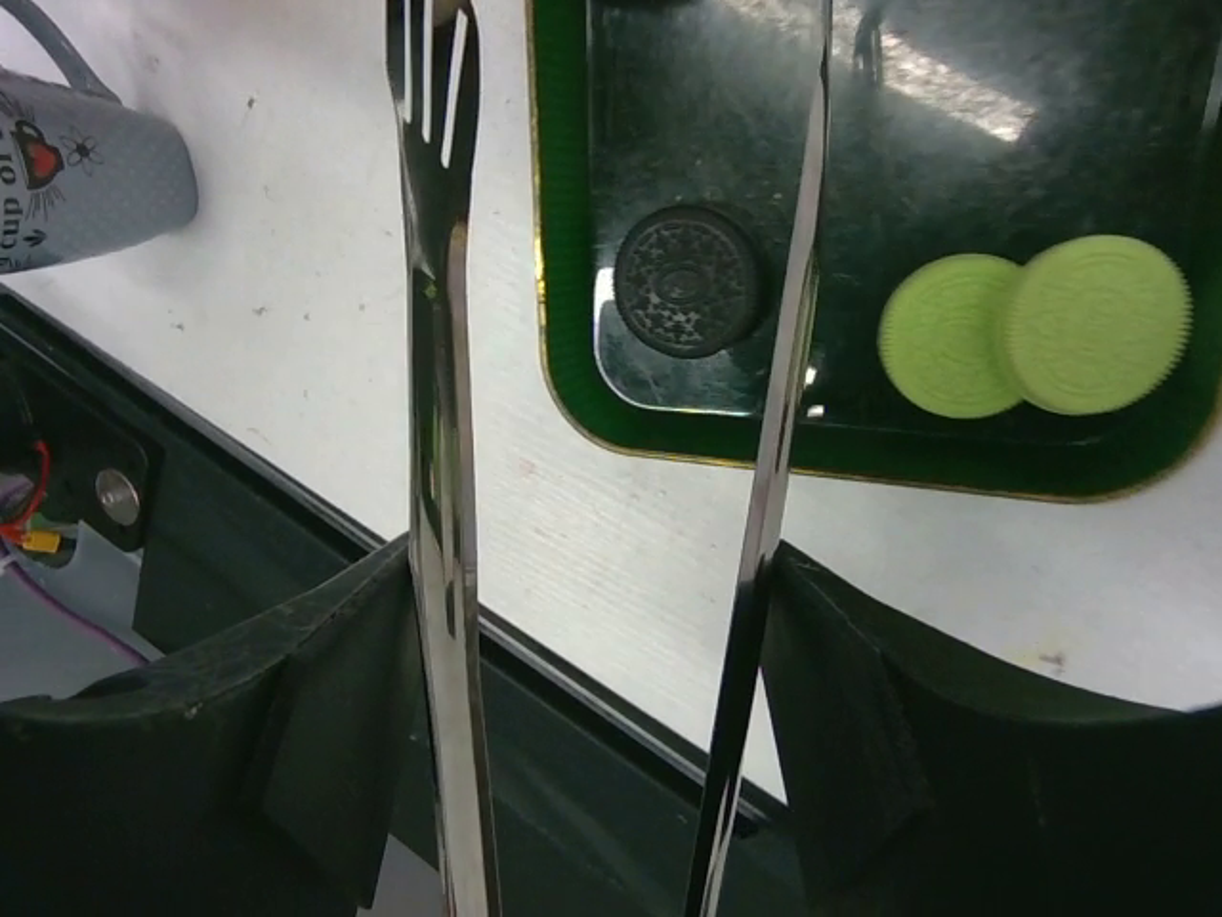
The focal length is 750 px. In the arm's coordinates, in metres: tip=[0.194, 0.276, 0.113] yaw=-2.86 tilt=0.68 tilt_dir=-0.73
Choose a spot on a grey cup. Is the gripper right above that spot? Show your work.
Grey cup: at (96, 172)
Going straight down, the gripper lands at: (720, 432)
Error right in the image: about -0.217 m
Error up in the image: about 0.078 m
Image right, in the arm's axes = (cos(yaw), sin(yaw)) = (cos(-2.86), sin(-2.86)) = (-0.961, -0.278)
Image up, in the arm's axes = (-sin(yaw), cos(yaw)) = (0.278, -0.961)
Move = error right * image right + error up * image up = -0.217 * (-0.961, -0.278) + 0.078 * (0.278, -0.961) = (0.230, -0.015) m
New position = tip + move = (0.194, 0.276) + (0.230, -0.015) = (0.424, 0.261) m
Length of the move = sqrt(0.230^2 + (-0.015)^2) = 0.230 m
Lined up (within 0.02 m)? 0.230 >= 0.02, so no
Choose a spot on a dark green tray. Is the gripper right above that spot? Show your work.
Dark green tray: at (1117, 151)
Going straight down, the gripper lands at: (720, 432)
Error right in the image: about 0.094 m
Error up in the image: about 0.079 m
Image right, in the arm's axes = (cos(yaw), sin(yaw)) = (cos(-2.86), sin(-2.86)) = (-0.961, -0.278)
Image up, in the arm's axes = (-sin(yaw), cos(yaw)) = (0.278, -0.961)
Move = error right * image right + error up * image up = 0.094 * (-0.961, -0.278) + 0.079 * (0.278, -0.961) = (-0.068, -0.102) m
New position = tip + move = (0.194, 0.276) + (-0.068, -0.102) = (0.126, 0.174) m
Length of the move = sqrt((-0.068)^2 + (-0.102)^2) = 0.123 m
Lined up (within 0.02 m)? 0.123 >= 0.02, so no
